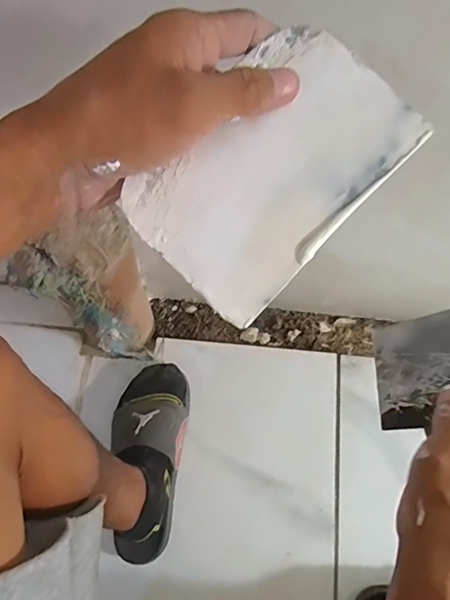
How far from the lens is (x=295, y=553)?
2.018ft

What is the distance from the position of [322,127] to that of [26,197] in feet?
0.47

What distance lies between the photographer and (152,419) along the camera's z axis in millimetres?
618

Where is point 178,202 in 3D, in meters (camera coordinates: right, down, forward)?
(-0.022, -0.047, 0.216)

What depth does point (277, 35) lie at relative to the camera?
0.758 ft

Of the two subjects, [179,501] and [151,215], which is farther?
[179,501]

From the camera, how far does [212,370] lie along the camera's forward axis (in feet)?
2.35

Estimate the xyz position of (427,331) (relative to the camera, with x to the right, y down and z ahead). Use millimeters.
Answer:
(165, 26, 366)

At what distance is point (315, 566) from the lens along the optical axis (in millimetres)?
605

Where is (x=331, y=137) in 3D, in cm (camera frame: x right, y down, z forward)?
(5.3, -8.1, 22.5)

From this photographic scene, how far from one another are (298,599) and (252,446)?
0.663ft

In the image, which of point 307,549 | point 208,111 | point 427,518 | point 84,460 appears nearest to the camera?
point 208,111

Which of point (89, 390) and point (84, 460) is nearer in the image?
point (84, 460)

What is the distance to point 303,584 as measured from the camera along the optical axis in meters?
0.60

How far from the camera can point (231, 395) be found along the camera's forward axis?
27.84 inches

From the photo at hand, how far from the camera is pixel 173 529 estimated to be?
63.9 cm

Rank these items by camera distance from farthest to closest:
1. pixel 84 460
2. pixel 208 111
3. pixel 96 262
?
pixel 96 262 > pixel 84 460 > pixel 208 111

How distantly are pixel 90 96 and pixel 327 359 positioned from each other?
600 mm

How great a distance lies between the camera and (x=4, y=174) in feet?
0.61

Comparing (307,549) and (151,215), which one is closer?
(151,215)

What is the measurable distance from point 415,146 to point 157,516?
51.6 centimetres

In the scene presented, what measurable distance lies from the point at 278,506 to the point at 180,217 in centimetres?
55.4

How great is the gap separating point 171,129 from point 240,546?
23.78 inches
